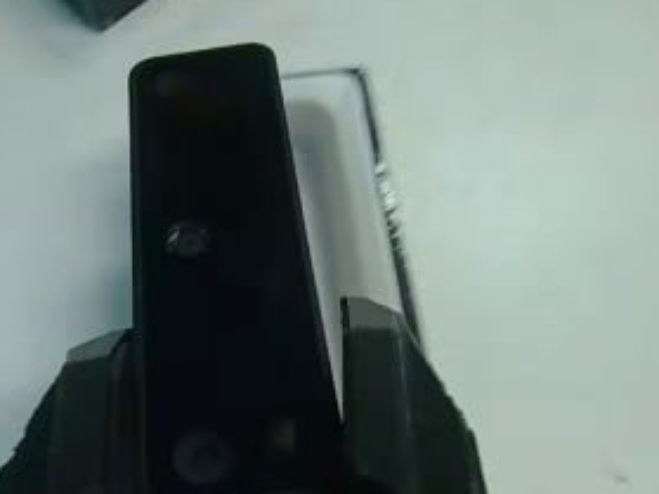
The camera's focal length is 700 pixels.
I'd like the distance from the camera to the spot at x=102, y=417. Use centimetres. roughly 8.5 centimetres
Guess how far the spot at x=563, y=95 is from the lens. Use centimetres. roughly 20.0 centimetres
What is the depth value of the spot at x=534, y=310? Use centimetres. roughly 17.2 centimetres
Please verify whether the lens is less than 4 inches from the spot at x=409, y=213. no
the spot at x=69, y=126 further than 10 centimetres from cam yes
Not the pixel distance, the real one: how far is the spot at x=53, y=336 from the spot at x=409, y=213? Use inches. roughly 3.6 inches
